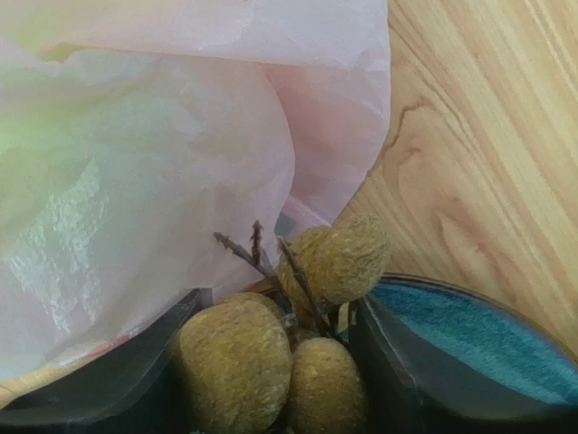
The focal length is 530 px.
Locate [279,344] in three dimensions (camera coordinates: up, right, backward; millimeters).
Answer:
(-25, -2, -103)

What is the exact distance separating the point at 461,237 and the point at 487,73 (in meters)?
0.066

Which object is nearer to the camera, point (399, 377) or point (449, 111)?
point (399, 377)

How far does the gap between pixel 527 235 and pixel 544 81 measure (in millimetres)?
62

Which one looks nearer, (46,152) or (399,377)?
(399,377)

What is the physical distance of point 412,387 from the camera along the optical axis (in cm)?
8.0

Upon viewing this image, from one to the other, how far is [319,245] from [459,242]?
108 millimetres

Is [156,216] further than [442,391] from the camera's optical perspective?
Yes

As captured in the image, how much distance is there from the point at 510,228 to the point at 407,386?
0.495 feet

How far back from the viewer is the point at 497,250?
0.698ft

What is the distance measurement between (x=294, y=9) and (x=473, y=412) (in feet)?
0.309

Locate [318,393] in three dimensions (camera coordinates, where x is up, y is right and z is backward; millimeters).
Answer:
(-35, 6, -103)

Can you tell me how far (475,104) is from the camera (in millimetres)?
212

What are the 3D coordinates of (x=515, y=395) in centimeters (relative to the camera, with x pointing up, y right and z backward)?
(-2.7, 3.4, -7.8)

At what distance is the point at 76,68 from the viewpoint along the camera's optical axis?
107mm

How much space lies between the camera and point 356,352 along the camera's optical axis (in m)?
0.123

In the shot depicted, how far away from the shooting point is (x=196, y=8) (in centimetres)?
11.3

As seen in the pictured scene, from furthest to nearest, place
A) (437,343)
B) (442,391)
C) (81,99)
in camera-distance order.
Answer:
(437,343) > (81,99) > (442,391)

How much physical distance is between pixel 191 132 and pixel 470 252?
0.437 feet

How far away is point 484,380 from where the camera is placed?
0.279ft

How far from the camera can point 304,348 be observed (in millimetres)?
111

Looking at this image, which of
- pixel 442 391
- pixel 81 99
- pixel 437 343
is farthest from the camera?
pixel 437 343

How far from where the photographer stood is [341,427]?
0.103 metres
